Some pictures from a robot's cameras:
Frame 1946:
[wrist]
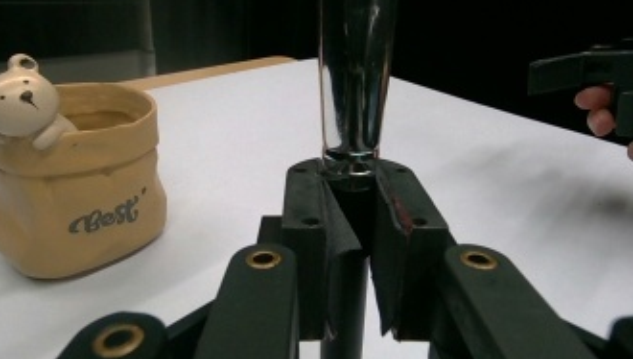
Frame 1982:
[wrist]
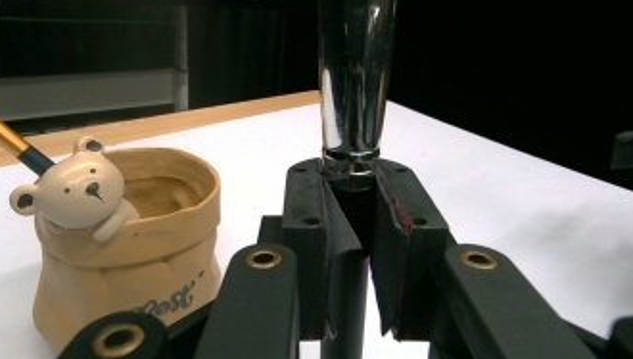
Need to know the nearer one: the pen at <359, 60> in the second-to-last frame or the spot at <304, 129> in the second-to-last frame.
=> pen at <359, 60> in the second-to-last frame
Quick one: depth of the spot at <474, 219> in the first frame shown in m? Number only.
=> 0.297
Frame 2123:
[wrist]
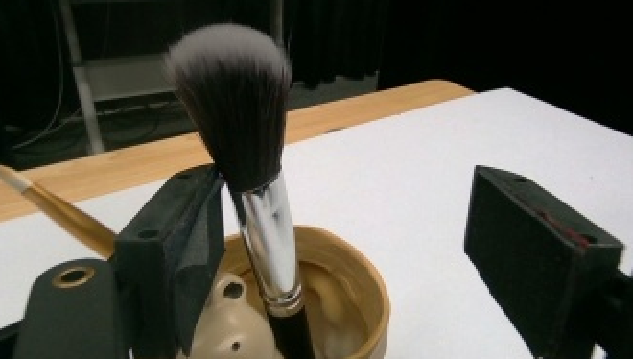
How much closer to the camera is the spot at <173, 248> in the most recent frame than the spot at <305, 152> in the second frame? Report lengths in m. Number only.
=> 0.357
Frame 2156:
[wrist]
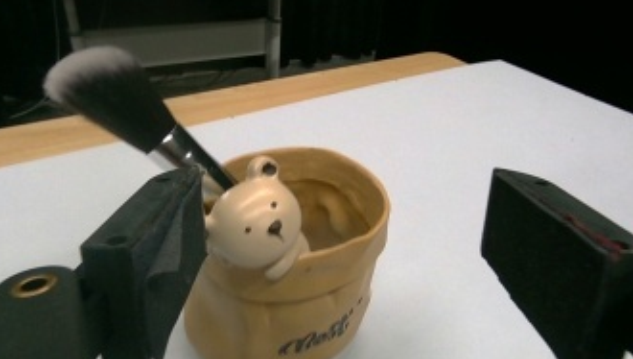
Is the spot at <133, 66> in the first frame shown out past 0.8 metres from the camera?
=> yes
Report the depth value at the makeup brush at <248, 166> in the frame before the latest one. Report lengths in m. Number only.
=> 0.089
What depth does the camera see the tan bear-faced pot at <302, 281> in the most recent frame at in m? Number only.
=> 0.139
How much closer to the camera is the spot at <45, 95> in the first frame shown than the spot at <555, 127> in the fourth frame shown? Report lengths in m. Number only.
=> 0.253
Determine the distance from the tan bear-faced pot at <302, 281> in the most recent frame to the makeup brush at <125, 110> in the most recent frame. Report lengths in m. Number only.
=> 0.078
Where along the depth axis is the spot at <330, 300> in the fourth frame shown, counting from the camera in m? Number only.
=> 0.154
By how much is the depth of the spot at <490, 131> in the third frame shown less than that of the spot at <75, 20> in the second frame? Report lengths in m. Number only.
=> 0.997
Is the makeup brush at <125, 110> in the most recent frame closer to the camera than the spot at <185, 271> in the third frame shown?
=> no
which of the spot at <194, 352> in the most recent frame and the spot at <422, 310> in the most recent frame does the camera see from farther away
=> spot at <422, 310> in the most recent frame
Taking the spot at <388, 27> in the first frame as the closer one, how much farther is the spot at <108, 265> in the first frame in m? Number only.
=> 0.140
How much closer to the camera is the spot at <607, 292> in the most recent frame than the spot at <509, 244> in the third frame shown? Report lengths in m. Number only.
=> 0.020
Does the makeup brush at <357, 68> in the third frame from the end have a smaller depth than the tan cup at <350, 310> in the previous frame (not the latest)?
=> yes
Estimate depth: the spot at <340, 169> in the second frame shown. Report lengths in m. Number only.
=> 0.084
